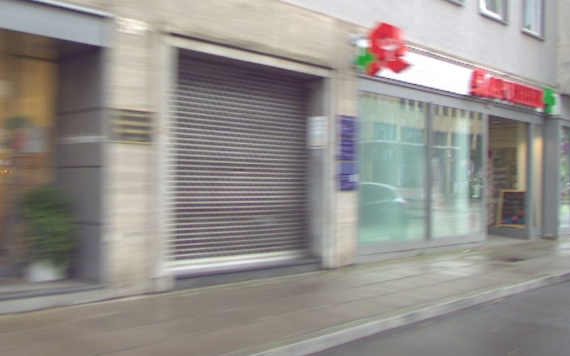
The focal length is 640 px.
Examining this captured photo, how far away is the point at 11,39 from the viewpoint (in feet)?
22.1

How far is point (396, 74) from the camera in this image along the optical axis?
36.0ft

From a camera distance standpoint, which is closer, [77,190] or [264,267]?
[77,190]

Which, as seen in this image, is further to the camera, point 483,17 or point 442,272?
point 483,17

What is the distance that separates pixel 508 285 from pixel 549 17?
973cm

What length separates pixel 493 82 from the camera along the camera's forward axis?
13.7 m

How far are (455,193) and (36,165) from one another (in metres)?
8.49

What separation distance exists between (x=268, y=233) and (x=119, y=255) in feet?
9.27

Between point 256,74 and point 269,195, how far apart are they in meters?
1.61

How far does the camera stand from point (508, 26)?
1445 cm

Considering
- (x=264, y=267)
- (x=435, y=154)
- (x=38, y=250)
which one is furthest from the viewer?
(x=435, y=154)

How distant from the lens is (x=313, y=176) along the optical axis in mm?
9683

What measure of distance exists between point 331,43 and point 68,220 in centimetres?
481

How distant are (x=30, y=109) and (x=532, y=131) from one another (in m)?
11.8

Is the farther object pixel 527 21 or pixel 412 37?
pixel 527 21

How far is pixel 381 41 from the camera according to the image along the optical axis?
32.2 feet

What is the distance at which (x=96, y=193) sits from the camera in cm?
669

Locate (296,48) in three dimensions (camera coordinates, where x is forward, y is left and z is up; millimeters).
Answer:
(8993, -141, 1702)

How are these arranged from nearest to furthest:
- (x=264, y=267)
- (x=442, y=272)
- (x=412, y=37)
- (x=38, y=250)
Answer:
(x=38, y=250)
(x=264, y=267)
(x=442, y=272)
(x=412, y=37)

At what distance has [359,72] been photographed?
33.4ft

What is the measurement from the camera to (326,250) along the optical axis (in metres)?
9.53

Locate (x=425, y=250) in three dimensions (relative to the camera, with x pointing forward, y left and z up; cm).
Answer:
(1179, -235, -120)

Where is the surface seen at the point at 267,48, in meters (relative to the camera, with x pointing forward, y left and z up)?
(8.41, 0.24, 1.61)
